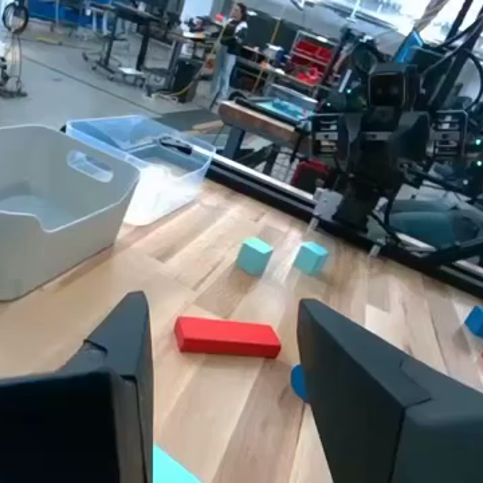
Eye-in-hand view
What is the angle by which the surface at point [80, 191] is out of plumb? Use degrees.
About 9°.
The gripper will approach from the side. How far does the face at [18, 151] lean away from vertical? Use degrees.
About 4°.
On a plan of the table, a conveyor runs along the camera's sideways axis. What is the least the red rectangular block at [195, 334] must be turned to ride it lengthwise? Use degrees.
About 16°.
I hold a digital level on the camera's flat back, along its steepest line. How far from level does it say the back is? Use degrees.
About 67°.
